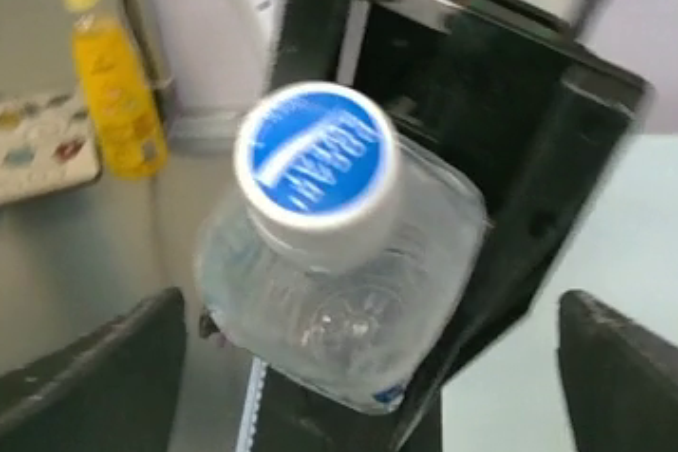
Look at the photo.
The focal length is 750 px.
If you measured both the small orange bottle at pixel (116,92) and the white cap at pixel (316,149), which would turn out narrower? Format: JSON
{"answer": "white cap"}
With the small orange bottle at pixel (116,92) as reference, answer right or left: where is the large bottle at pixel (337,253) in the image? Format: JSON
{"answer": "right"}
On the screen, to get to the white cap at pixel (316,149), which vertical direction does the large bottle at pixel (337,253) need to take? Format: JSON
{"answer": "up"}
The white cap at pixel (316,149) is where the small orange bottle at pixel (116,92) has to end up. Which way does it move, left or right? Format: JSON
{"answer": "right"}
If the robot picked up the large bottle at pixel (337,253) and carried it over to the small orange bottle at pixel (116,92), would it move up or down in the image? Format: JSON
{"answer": "up"}
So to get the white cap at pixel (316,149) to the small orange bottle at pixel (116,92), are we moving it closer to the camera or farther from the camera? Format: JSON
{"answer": "farther"}
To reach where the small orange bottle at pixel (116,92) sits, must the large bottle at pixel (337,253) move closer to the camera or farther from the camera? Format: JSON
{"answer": "farther"}
